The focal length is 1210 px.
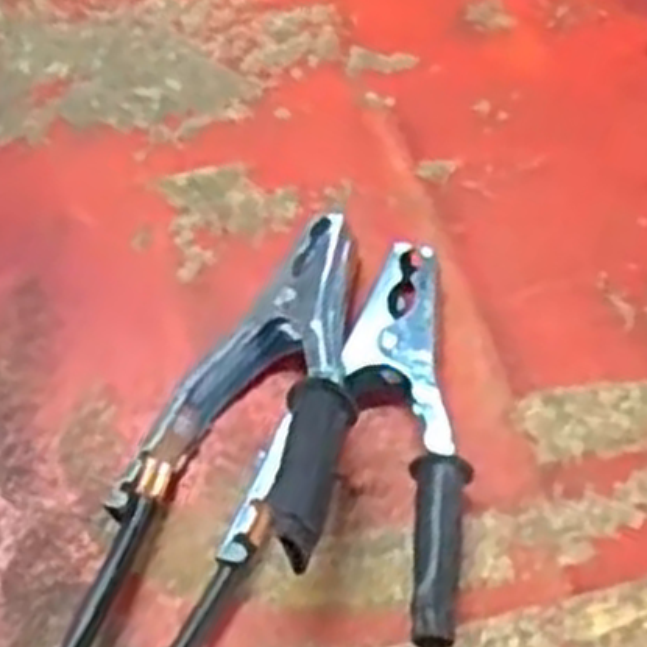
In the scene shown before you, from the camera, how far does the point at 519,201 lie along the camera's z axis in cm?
48.8

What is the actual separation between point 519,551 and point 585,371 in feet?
0.249

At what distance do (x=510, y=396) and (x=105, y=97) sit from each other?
219 millimetres

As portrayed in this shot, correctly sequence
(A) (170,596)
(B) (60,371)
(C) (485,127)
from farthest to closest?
(C) (485,127)
(B) (60,371)
(A) (170,596)

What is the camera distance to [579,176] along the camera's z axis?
49.4 centimetres

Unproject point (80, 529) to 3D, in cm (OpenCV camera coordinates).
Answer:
(-8.4, 7.1, 41.9)

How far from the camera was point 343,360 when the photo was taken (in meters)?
0.432

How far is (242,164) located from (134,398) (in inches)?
4.51

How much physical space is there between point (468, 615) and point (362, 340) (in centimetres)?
10.3

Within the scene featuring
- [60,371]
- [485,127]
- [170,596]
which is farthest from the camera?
[485,127]

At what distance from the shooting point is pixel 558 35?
0.534m

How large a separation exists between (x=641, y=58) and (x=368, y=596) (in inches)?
10.54

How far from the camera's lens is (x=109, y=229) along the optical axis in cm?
48.5

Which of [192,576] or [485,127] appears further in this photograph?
[485,127]

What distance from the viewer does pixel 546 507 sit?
42.0cm

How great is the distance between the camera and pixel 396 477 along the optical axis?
43.2 cm

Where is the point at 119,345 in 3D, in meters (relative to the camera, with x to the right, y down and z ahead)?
(-0.077, 0.008, 0.456)

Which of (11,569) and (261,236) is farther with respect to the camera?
(261,236)

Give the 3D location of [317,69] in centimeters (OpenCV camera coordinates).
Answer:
(-0.3, -11.1, 52.6)

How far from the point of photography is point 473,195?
0.490 meters

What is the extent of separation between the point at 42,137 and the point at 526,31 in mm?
215

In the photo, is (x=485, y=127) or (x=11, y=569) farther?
(x=485, y=127)

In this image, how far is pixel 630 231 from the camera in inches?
18.93
